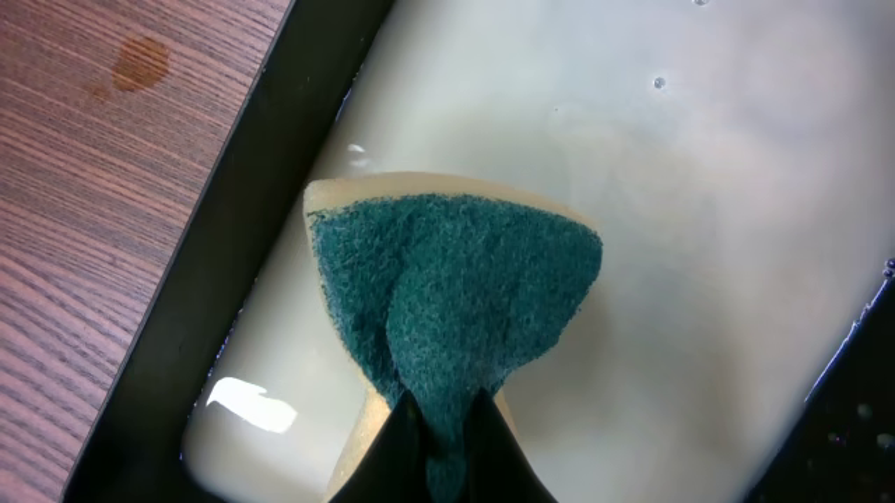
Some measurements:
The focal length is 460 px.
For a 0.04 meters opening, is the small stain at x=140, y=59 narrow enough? Yep
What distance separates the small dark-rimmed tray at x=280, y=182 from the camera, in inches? 5.1 inches
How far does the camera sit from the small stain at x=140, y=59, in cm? 14.3 centimeters
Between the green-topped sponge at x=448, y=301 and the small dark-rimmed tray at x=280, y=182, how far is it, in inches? 2.7 inches
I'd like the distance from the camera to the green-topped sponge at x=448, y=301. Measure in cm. 9.0 centimeters
